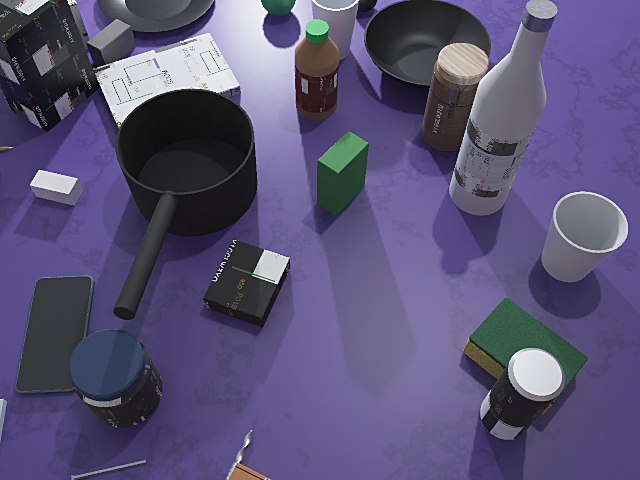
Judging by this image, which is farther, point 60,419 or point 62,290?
point 62,290

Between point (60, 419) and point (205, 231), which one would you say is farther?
point (205, 231)

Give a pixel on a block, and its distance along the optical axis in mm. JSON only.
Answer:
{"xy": [56, 187], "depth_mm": 877}

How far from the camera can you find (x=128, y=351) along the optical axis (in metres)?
0.684

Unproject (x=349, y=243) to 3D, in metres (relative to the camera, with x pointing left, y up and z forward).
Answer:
(-0.038, -0.004, 0.867)

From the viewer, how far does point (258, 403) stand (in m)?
0.754

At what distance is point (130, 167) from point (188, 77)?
195mm

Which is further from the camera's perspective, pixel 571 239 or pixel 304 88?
pixel 304 88

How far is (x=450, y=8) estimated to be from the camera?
41.23 inches

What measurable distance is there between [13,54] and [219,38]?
328mm

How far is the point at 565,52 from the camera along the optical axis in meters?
1.058

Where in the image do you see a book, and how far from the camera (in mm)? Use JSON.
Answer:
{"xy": [165, 74], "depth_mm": 1003}

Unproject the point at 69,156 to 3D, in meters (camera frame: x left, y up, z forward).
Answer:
(0.347, 0.116, 0.938)

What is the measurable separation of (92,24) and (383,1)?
47.2 centimetres

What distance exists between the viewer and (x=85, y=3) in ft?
3.636

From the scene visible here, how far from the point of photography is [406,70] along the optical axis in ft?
3.372

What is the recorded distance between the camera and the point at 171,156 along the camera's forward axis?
36.79 inches

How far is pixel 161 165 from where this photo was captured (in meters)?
0.926

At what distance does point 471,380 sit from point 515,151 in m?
0.268
